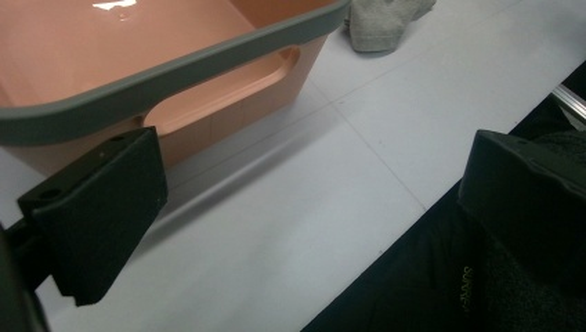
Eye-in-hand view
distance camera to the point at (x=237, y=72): 9 inches.
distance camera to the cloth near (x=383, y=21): 10 inches.
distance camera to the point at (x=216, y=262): 6 inches.
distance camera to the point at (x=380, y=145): 9 inches.
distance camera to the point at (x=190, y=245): 6 inches.
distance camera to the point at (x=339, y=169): 8 inches.
